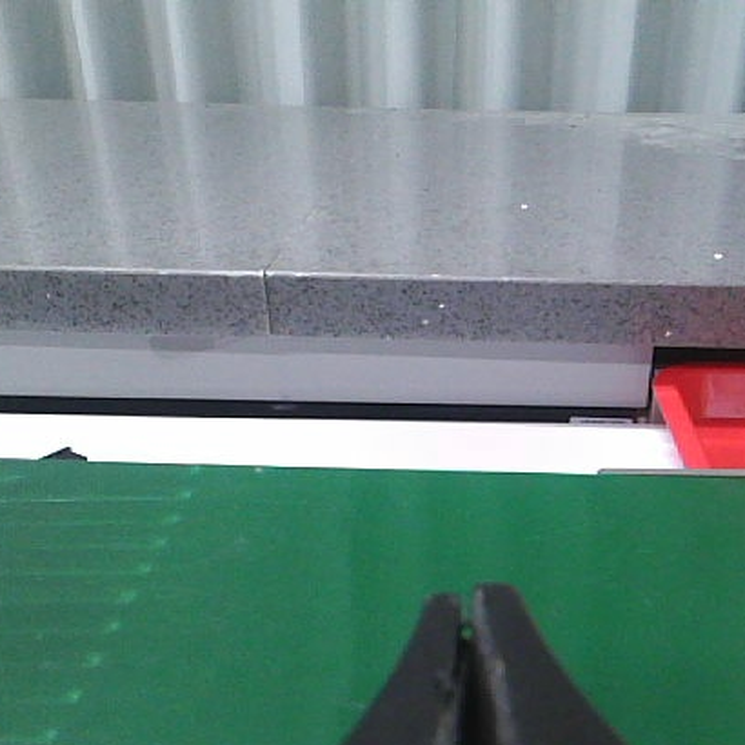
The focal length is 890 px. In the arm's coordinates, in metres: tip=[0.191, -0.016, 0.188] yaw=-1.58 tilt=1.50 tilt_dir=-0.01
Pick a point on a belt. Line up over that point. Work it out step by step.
Belt: pixel (251, 582)
Going straight down, the gripper lands: below the image
Error right in the image ~ -0.072 m
Error up in the image ~ 0.155 m
Image right, in the arm's axes = (cos(yaw), sin(yaw)) = (cos(-1.58), sin(-1.58)) = (-0.009, -1.000)
Image up, in the arm's axes = (-sin(yaw), cos(yaw)) = (1.000, -0.009)
Move = error right * image right + error up * image up = -0.072 * (-0.009, -1.000) + 0.155 * (1.000, -0.009) = (0.156, 0.071) m
New position = tip + move = (0.191, -0.016) + (0.156, 0.071) = (0.347, 0.055) m
Distance to move = sqrt(0.156**2 + 0.071**2) = 0.171 m
Lined up already (within 0.02 m)? 0.171 >= 0.02, so no
